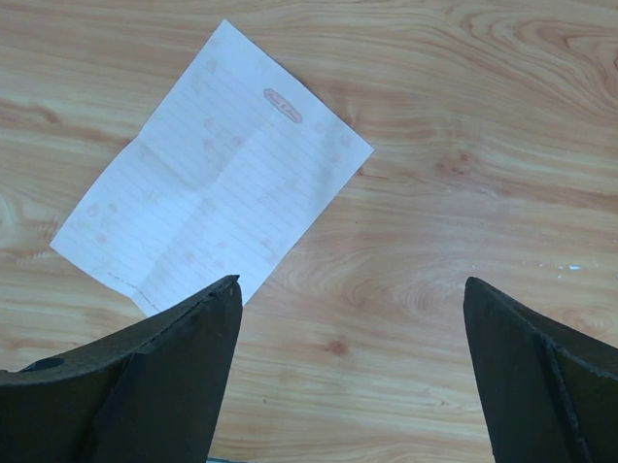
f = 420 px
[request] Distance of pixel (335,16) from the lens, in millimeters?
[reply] 294 millimeters.
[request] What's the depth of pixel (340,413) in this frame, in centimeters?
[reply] 34.5 centimeters.
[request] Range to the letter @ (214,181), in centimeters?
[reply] 32.1 centimeters.
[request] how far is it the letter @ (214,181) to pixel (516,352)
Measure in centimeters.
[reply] 26.2 centimeters.
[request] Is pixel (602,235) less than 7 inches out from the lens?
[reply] Nope.
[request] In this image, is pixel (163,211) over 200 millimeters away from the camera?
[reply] Yep.
